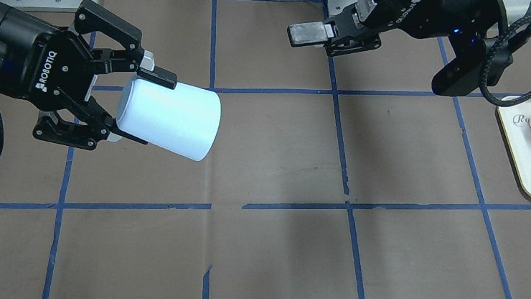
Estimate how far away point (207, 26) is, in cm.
104.3
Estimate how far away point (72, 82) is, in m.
0.458
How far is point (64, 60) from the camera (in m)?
0.438
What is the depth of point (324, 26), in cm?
49.7
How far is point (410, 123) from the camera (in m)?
0.951
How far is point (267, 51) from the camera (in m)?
1.027
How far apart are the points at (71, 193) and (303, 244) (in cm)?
40.3
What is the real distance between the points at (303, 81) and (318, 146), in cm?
14.6
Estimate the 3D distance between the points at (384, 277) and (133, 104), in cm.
53.8
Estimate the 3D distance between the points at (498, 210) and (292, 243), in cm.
36.8
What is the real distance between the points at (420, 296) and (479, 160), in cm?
28.5
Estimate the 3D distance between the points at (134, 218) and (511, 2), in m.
0.630
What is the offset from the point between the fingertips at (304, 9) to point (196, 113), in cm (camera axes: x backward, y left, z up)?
-3.6, 10.0, -9.1
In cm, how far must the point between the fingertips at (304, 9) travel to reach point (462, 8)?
14.3
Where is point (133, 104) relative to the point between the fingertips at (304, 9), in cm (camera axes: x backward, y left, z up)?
-1.8, 15.6, -8.3
